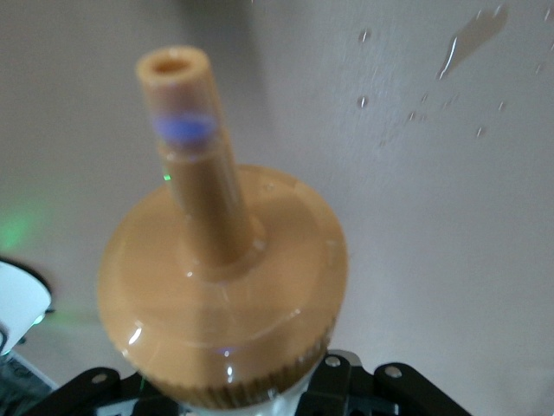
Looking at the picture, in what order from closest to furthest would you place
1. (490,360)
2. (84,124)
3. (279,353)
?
(279,353)
(84,124)
(490,360)

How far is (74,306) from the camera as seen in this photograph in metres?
0.622

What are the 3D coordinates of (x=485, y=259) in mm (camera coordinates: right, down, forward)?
(292, 71, 471)

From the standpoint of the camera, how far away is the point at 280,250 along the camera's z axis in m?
0.112

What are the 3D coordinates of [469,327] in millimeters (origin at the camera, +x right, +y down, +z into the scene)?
(325, 201, 567)

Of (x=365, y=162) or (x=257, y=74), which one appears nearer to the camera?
(x=257, y=74)

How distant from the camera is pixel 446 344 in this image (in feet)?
1.976

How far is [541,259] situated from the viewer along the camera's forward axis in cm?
46.2

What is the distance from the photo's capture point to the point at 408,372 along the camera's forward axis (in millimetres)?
105

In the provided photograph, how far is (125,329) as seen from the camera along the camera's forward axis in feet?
0.309

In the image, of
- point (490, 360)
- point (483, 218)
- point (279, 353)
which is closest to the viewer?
point (279, 353)

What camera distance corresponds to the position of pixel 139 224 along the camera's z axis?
0.121m

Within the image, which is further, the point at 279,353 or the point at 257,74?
the point at 257,74

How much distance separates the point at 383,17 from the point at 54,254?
568mm

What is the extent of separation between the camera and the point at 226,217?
0.119 m

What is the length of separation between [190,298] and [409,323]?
22.12 inches

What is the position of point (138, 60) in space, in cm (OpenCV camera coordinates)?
(-14.3, -15.2, 33.8)

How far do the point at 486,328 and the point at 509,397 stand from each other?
27.3 cm

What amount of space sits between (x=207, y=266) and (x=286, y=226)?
30 mm

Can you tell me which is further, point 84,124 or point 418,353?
point 418,353

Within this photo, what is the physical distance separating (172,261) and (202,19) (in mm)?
285

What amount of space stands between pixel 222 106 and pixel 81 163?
0.205 metres

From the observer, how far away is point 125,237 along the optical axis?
11.7 cm
